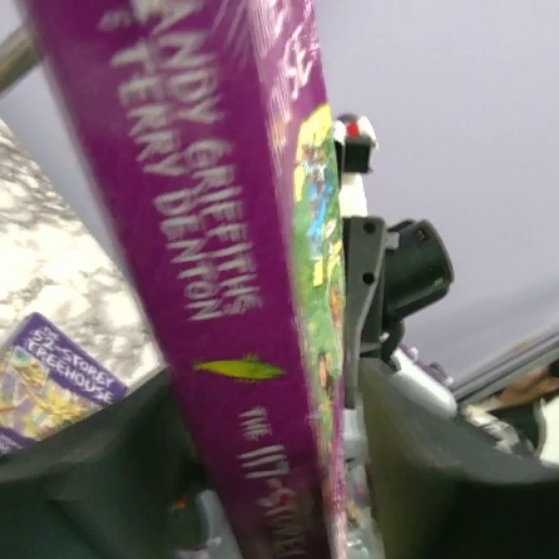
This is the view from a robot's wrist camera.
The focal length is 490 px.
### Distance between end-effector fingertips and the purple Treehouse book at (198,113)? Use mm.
About 96 millimeters

